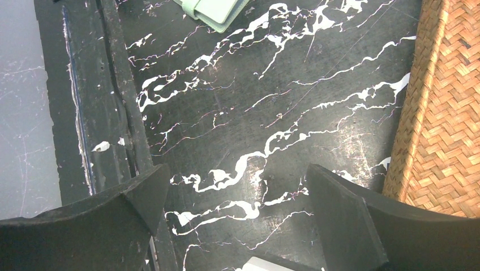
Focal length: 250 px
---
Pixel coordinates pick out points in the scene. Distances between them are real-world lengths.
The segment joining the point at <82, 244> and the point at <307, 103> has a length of 22 centimeters.
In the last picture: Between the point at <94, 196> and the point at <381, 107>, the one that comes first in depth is the point at <94, 196>.
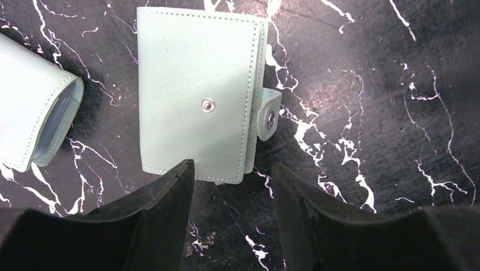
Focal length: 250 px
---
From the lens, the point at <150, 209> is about 8 centimeters away.
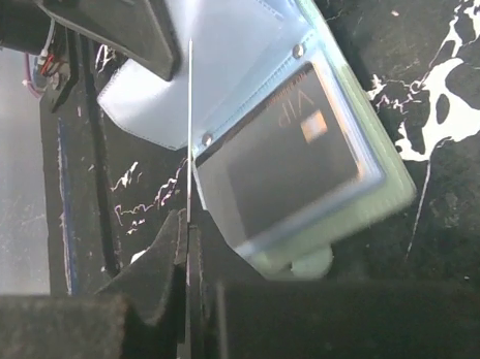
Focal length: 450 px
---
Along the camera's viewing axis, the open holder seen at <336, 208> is 17 centimeters out.
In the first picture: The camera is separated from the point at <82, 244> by 7 centimeters.
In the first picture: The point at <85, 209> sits 8 centimeters from the camera.
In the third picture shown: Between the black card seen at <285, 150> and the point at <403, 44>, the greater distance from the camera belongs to the black card seen at <285, 150>.
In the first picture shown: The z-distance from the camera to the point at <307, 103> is 25 centimeters.
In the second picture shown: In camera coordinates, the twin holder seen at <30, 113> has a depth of 15 centimeters.
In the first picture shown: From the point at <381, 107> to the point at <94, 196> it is 23 centimeters.
